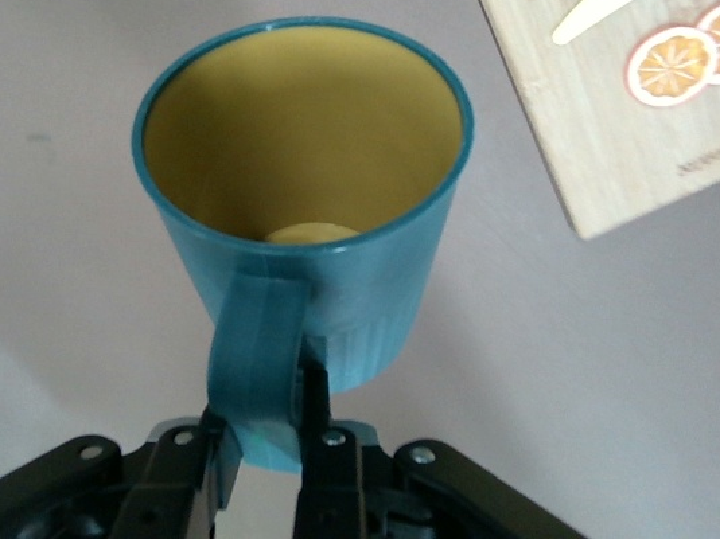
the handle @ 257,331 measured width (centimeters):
1.9
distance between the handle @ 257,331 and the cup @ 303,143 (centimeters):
8.4
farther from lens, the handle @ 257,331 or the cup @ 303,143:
cup
